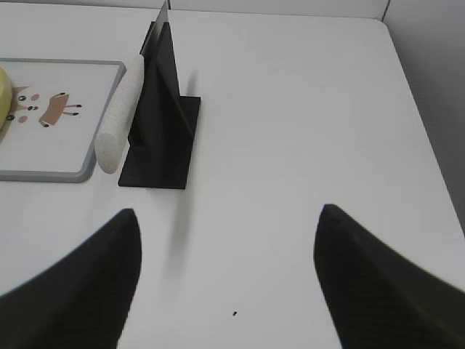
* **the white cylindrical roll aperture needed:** 2.3 cm
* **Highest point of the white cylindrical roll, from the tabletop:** 14.9 cm
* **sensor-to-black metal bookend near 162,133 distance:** 41.0 cm
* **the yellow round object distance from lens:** 48.2 cm
